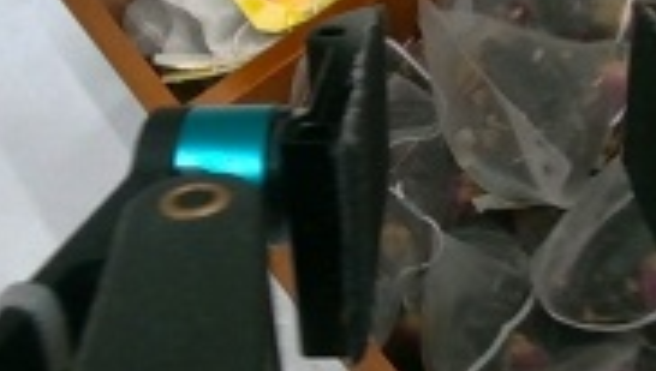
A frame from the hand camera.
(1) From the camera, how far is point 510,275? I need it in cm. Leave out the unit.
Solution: 16.2
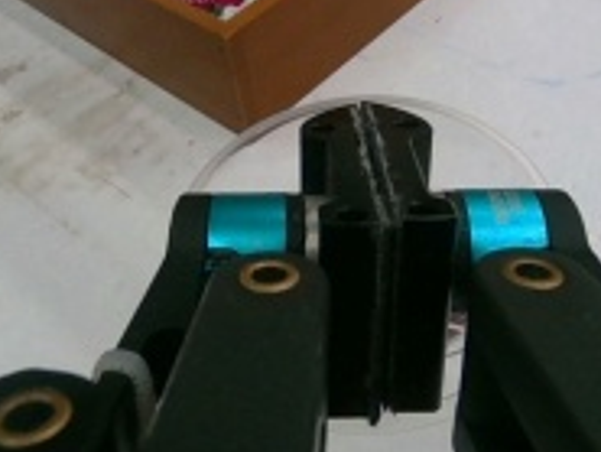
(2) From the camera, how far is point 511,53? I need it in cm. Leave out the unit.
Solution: 28.6
